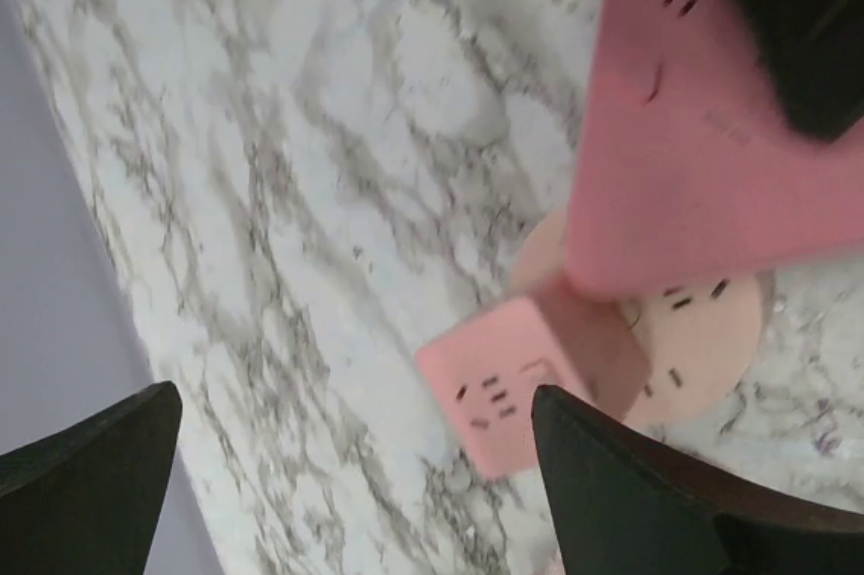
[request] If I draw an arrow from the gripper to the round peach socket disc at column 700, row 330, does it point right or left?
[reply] Right.
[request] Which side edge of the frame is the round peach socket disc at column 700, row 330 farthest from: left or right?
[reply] Left.
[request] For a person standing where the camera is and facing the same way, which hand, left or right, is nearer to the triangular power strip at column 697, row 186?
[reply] Right.
